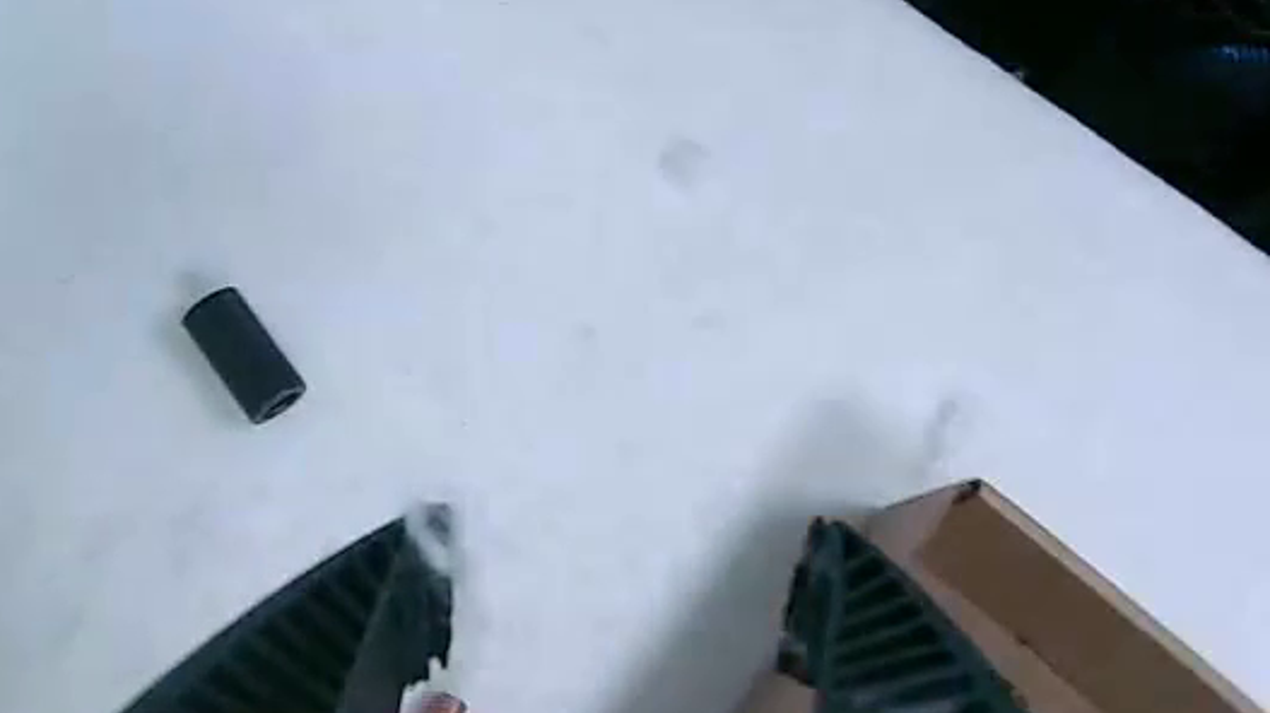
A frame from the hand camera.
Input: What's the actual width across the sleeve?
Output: That'd be about 1.6 centimeters.
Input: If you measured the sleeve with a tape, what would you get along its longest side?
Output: close to 3.5 centimeters
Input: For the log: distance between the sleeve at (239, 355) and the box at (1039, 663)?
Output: Around 21.8 centimeters, point to point.
